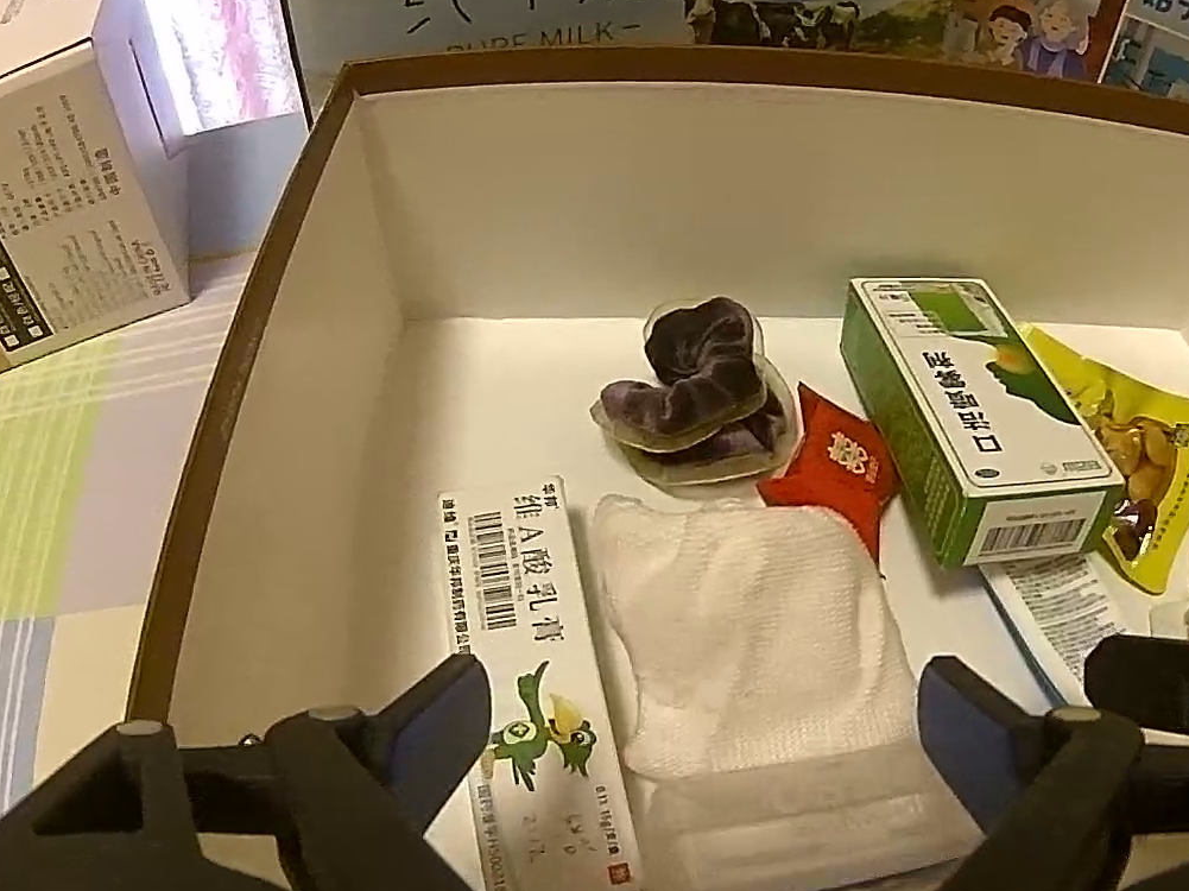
which way does the white ointment carton near (x=542, y=651) move in the image to get to the green carton near (x=981, y=414), up or down?
Answer: Up
To end up at the red packet, should the white ointment carton near (x=542, y=651) be nudged left or right?
Answer: Right
Compared to the green carton near (x=981, y=414), is the white ointment carton near (x=542, y=651) more to the left or to the right in this photo?
Answer: Left
What horizontal direction, left or right, takes the white ointment carton near (x=542, y=651) to the yellow snack pouch in this picture?
Answer: Right
With respect to the white cloth near (x=756, y=639), does the red packet appear down or up in the frame?
Answer: Up
In the picture, would the brown-rimmed white box near (x=233, y=366) be moved right or left to get to the white cloth near (x=756, y=639)?
Answer: Right
In image coordinates, is the purple scrunchie located right or left of the yellow snack pouch?
Answer: Left
